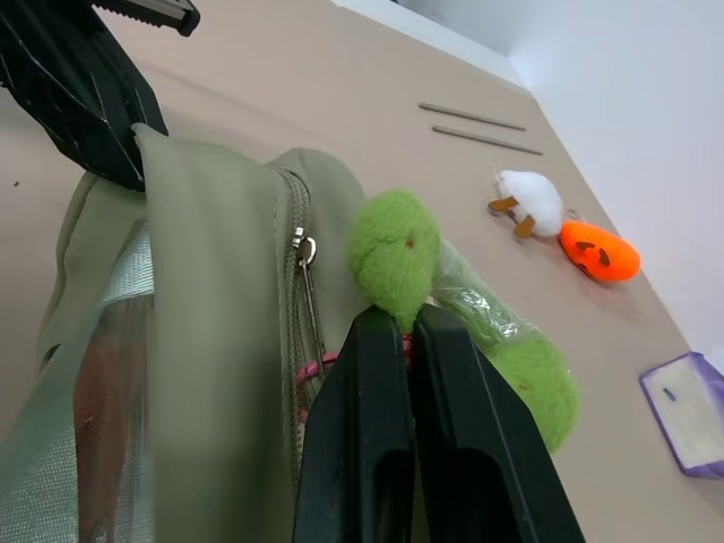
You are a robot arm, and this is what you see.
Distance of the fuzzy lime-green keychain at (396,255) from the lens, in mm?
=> 89 millimeters.
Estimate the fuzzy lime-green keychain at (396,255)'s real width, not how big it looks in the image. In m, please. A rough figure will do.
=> 0.02 meters.
